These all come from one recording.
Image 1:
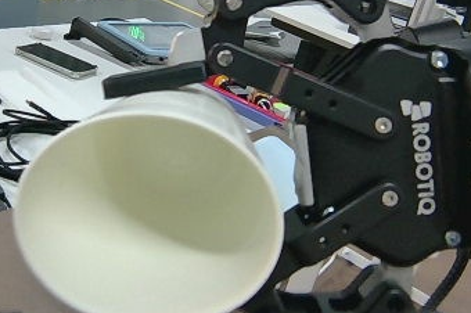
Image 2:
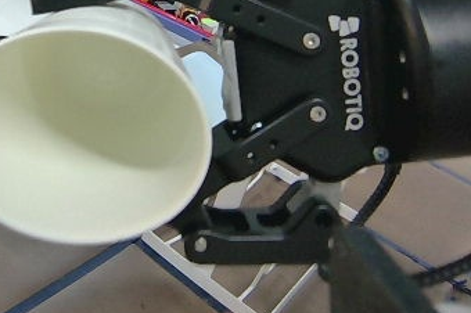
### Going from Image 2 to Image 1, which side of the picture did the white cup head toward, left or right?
right

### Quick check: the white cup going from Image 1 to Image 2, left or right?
left

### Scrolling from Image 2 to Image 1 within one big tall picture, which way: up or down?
up

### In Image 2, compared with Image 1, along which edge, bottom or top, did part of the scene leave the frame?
top

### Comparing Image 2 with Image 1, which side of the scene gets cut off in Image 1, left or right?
right

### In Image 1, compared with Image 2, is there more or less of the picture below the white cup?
less

